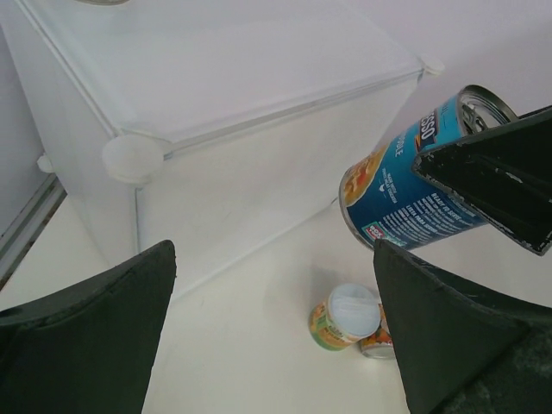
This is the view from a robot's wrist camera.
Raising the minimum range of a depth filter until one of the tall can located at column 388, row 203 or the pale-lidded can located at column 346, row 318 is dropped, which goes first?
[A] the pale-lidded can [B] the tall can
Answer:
[B] the tall can
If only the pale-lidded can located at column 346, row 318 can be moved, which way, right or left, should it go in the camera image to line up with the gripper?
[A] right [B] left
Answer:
[B] left
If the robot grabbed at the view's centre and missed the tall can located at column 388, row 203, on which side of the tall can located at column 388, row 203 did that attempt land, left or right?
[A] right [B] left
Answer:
[B] left
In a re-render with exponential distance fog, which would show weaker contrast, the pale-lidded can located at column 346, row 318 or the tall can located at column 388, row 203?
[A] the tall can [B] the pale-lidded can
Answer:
[B] the pale-lidded can
